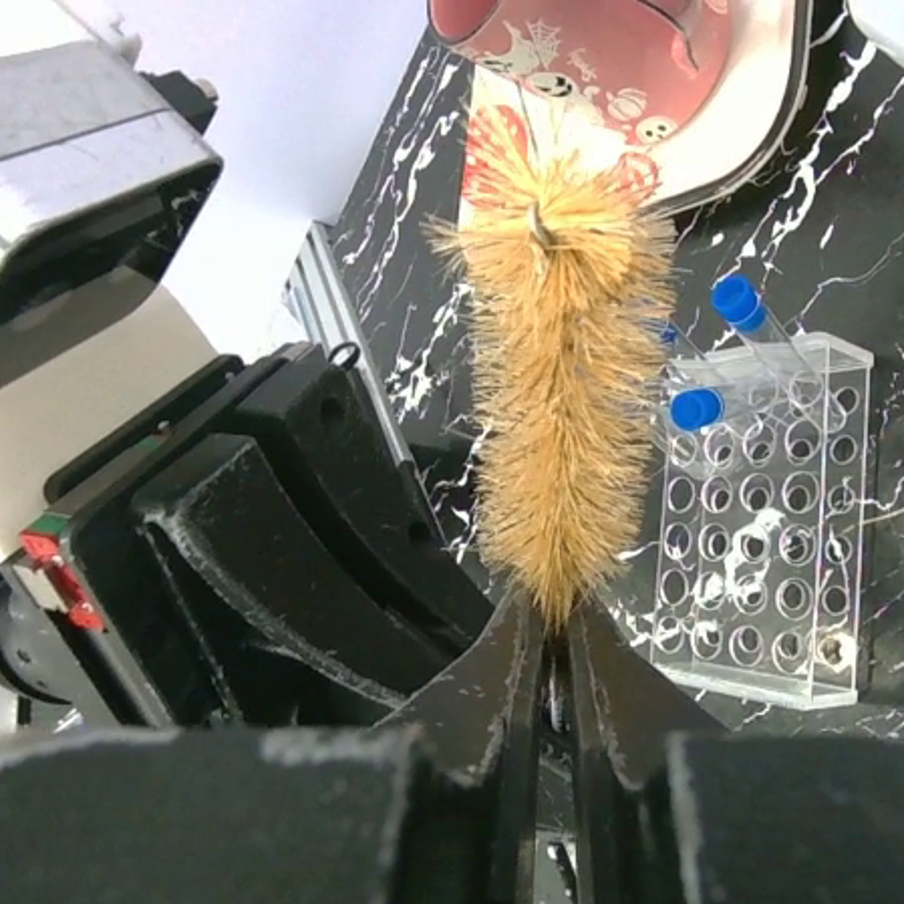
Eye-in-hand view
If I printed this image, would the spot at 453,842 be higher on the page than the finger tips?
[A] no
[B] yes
A
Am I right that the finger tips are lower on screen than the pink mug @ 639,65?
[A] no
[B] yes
B
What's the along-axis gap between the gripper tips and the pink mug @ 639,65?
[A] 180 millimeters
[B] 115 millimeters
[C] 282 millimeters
C
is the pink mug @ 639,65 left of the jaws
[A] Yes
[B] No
B
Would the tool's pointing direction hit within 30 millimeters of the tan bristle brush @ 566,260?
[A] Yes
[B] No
B
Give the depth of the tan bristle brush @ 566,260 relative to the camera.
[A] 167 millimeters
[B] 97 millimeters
B
